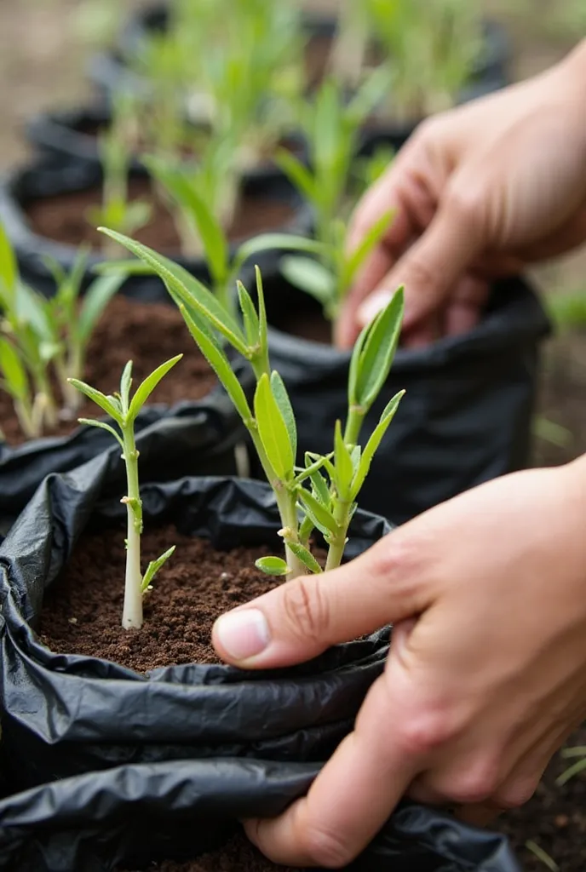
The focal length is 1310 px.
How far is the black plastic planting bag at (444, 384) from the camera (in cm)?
59.5
